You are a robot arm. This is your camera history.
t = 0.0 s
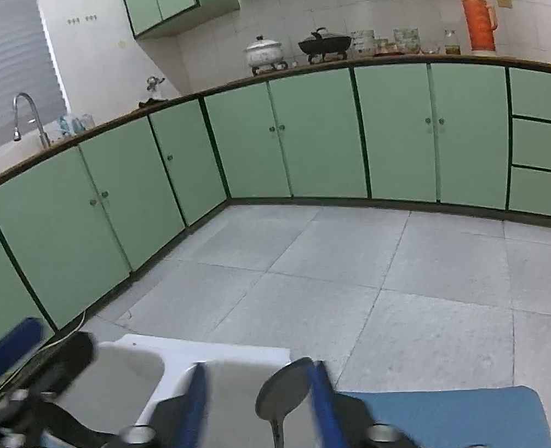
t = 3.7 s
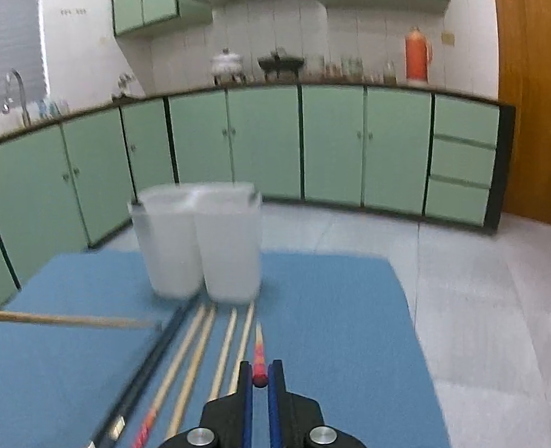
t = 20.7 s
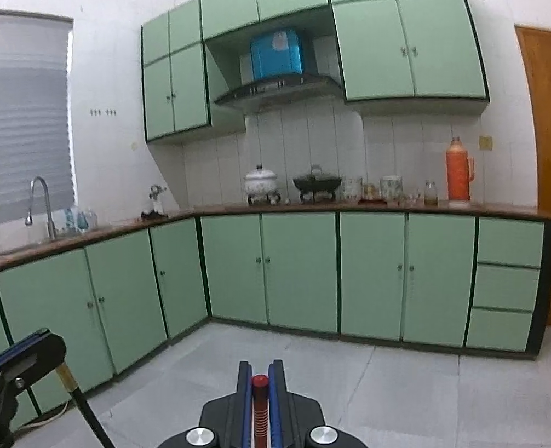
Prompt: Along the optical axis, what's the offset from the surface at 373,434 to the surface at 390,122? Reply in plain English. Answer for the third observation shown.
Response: It's 102 centimetres deeper.

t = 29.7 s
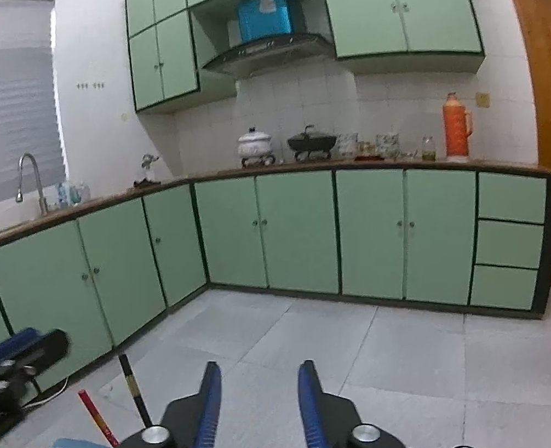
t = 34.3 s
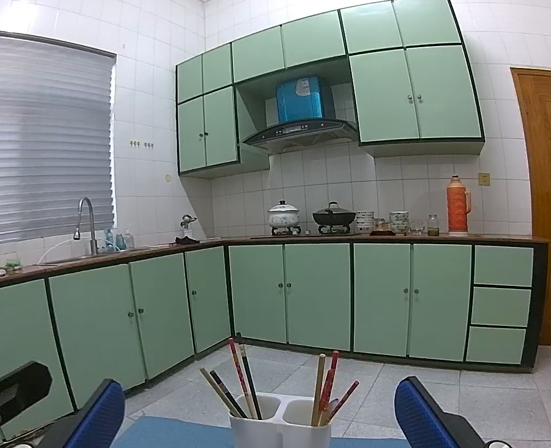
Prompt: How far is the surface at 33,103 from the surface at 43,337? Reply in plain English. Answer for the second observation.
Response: Around 201 centimetres, point to point.

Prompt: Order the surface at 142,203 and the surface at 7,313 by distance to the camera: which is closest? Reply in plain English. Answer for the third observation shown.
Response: The surface at 7,313 is closer.

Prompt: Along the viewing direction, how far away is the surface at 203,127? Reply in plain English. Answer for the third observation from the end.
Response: Around 220 centimetres.

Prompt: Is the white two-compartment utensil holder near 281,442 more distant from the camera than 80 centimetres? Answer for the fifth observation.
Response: no

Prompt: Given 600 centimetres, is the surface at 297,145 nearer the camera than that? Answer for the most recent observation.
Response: yes

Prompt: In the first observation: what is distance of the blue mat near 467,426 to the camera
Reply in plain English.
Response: Roughly 19 centimetres.

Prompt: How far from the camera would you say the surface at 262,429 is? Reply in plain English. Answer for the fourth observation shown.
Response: Estimated at 97 centimetres.

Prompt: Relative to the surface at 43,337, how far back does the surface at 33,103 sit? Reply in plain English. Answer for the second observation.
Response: Close to 130 centimetres.

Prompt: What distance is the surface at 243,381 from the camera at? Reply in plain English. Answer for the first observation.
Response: Maybe 15 centimetres.

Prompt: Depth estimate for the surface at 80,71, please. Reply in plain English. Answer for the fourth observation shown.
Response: Around 186 centimetres.

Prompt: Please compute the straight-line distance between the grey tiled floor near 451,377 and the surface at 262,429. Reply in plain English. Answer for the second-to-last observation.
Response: That's roughly 76 centimetres.

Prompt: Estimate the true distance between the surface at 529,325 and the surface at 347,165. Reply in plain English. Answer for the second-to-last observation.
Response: They're about 126 centimetres apart.

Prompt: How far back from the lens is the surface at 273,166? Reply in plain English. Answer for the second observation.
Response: It's 204 centimetres away.

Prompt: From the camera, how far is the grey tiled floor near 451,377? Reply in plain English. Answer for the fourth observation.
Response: Roughly 109 centimetres.

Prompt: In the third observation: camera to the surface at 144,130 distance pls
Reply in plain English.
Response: I'd estimate 241 centimetres.

